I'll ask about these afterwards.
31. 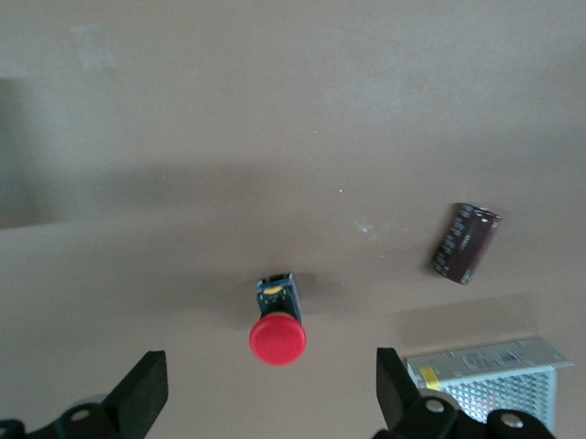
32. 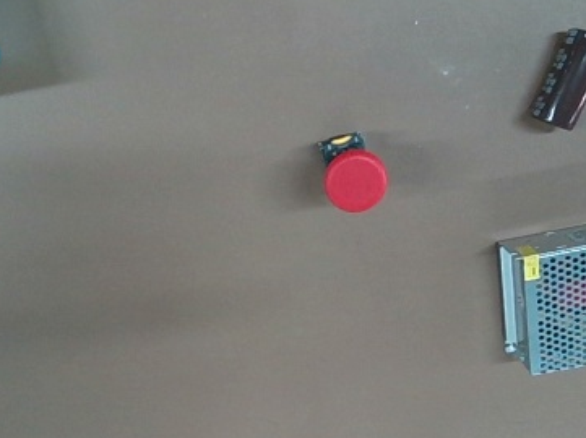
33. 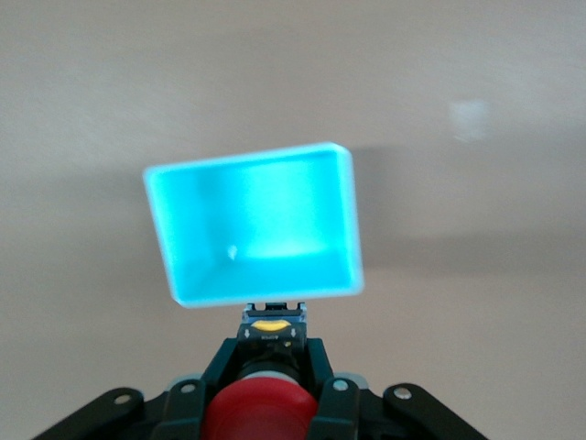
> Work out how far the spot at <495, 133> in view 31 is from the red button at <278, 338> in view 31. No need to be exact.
That's roughly 9 inches.
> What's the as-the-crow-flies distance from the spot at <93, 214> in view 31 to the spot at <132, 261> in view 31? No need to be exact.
approx 2 inches
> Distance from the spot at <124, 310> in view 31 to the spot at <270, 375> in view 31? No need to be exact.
My estimate is 6 inches.
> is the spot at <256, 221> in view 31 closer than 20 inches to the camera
yes
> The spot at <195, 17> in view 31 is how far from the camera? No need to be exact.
Roughly 10 inches.
